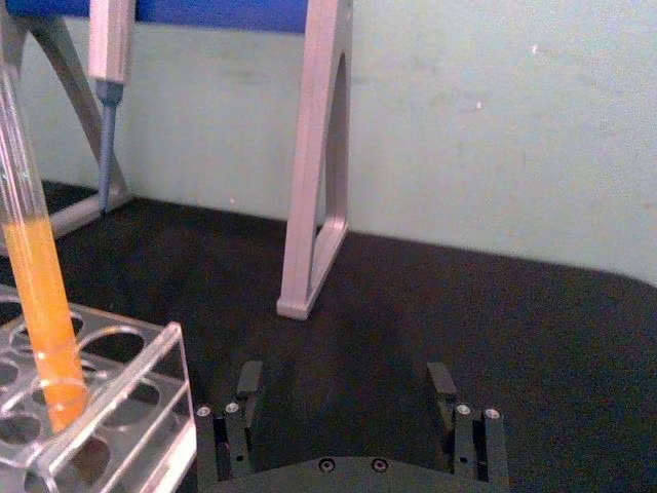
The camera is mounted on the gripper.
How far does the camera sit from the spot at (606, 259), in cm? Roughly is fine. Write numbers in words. forty-two centimetres
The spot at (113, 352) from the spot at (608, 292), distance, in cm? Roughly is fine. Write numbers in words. forty-three centimetres
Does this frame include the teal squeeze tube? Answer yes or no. no
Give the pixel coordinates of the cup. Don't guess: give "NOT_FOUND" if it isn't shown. NOT_FOUND
